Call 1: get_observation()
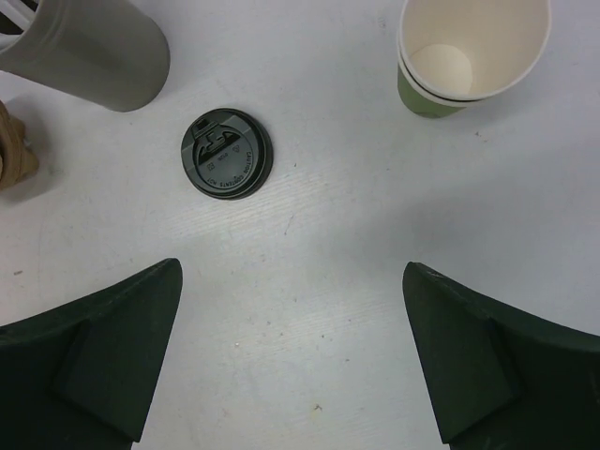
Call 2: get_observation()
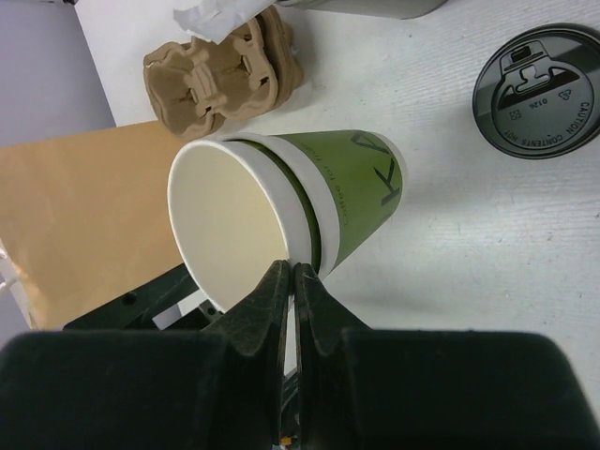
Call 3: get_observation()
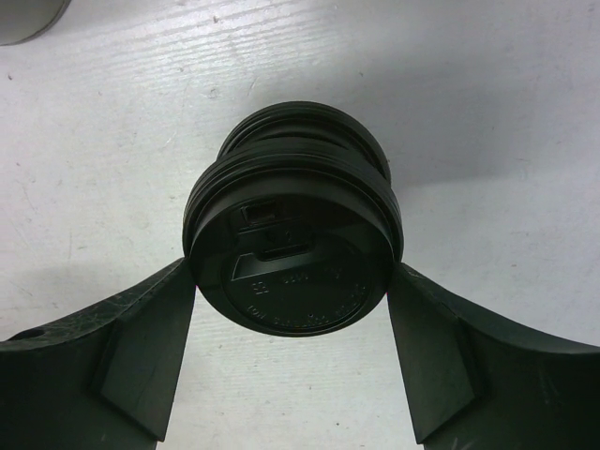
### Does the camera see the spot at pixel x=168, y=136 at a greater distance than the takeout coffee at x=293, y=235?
yep

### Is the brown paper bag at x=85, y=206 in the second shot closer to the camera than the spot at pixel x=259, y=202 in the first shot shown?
nope

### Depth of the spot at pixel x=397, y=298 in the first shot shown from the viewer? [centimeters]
36.2

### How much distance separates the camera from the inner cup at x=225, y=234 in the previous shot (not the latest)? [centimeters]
20.5

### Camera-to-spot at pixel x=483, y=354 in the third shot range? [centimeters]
7.4

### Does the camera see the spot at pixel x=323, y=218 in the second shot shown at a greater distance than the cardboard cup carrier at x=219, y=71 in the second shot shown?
nope

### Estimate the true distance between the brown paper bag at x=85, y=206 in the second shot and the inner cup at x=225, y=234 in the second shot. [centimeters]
32.9

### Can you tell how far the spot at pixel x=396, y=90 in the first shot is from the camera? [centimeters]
35.0

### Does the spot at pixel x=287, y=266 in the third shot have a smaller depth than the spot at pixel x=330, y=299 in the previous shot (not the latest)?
nope

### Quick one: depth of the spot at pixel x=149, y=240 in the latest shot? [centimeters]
21.4

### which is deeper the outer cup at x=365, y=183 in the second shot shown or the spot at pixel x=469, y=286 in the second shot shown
spot at pixel x=469, y=286 in the second shot shown

